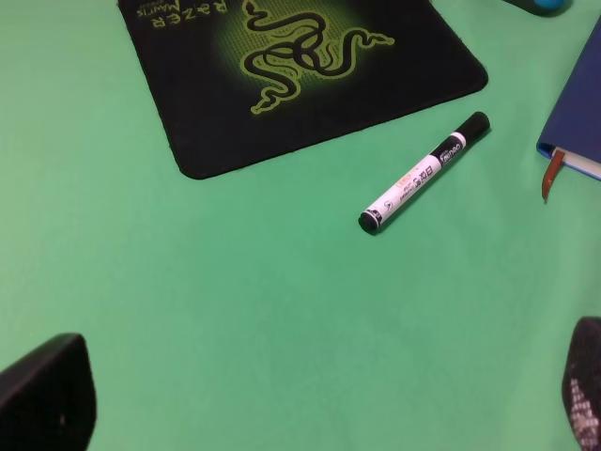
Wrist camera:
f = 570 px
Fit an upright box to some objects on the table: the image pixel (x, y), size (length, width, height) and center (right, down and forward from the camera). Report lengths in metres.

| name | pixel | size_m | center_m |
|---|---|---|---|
| black and white marker | [478, 124] | [0.146, 0.016, 0.015] | [0.097, -0.041, 0.438] |

